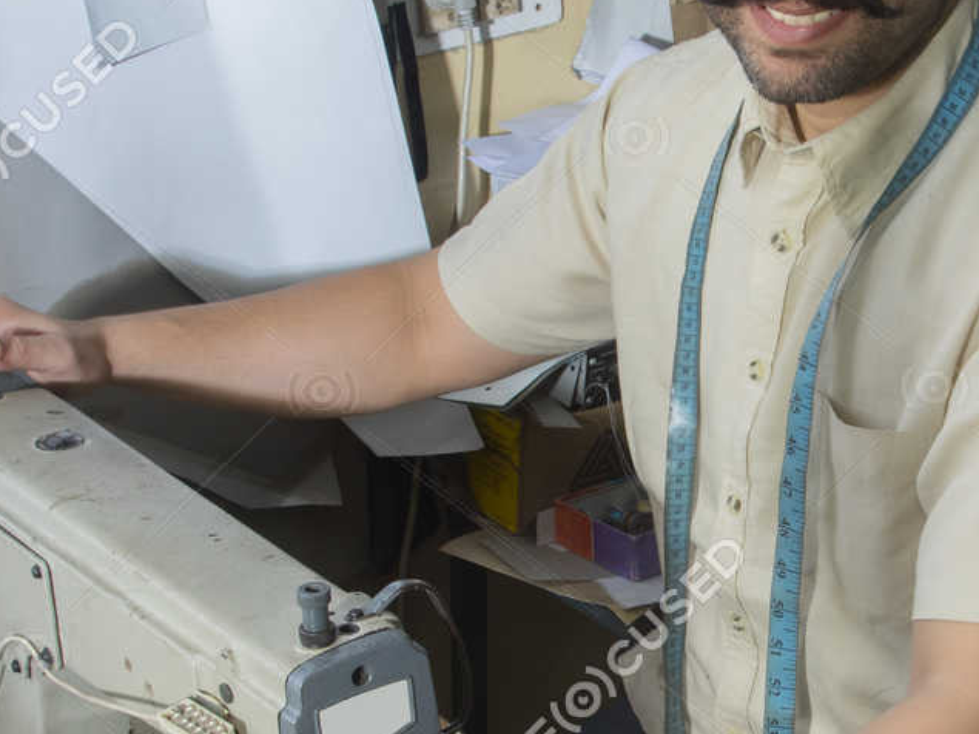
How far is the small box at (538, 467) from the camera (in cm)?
214.8
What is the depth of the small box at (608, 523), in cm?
203.9
